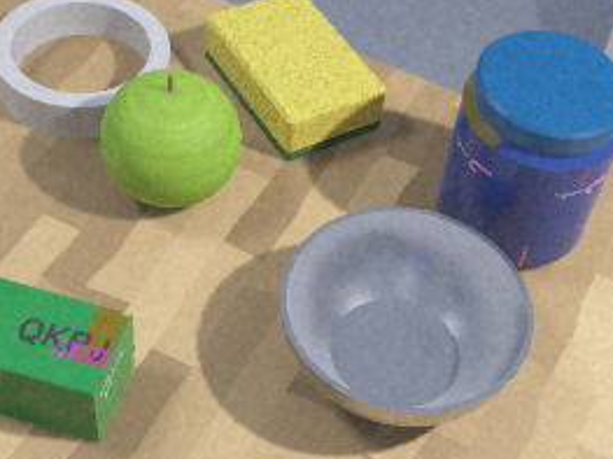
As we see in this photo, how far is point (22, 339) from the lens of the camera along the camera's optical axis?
0.49 metres

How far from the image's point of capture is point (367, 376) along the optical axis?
0.53 meters

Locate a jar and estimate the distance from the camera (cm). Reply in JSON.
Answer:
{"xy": [534, 143], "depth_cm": 52.1}

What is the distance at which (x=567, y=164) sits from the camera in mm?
527

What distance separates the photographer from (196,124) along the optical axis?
0.55 meters

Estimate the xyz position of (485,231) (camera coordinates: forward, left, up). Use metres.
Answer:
(0.571, -0.092, -0.001)

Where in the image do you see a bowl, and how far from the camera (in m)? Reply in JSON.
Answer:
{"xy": [404, 315], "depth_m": 0.558}

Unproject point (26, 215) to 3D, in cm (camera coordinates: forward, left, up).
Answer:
(58.4, 14.3, 0.7)

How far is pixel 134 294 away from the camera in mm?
558

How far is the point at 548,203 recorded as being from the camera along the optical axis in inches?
21.46

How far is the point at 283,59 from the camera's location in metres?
0.63

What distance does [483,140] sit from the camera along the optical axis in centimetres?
53.6

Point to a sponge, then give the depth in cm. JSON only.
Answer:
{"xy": [294, 73], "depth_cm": 62.6}

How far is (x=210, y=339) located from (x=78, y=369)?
0.08 m
